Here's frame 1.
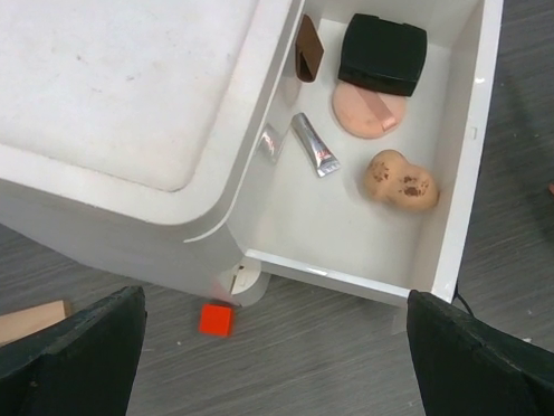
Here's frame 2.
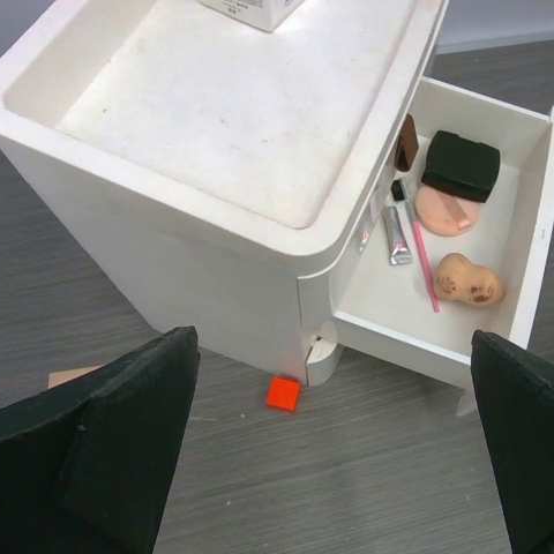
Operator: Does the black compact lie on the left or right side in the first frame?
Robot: Right
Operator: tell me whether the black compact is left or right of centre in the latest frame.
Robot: Right
